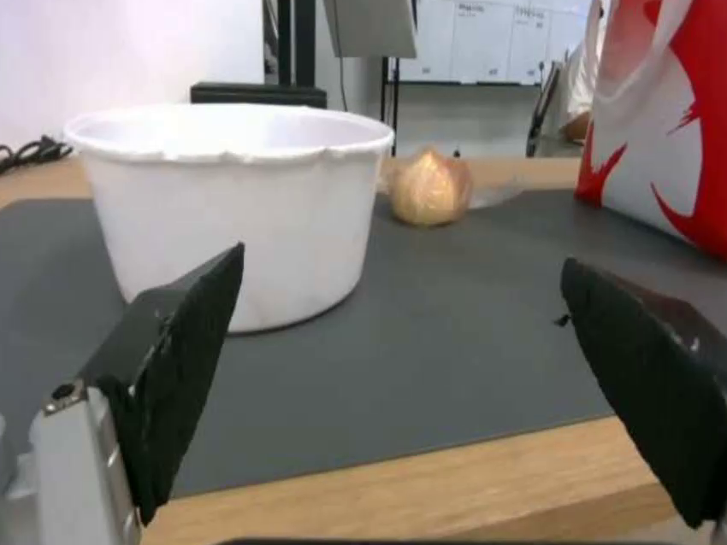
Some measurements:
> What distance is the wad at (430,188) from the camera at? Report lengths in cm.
44.5 centimeters
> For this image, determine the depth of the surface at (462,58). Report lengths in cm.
286.3 centimeters
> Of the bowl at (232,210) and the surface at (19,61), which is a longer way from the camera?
the surface at (19,61)
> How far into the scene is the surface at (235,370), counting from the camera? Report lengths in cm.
24.3 centimeters
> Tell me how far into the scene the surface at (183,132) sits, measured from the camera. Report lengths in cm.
38.7 centimeters
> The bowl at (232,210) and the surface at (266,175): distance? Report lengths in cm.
2.4 centimeters
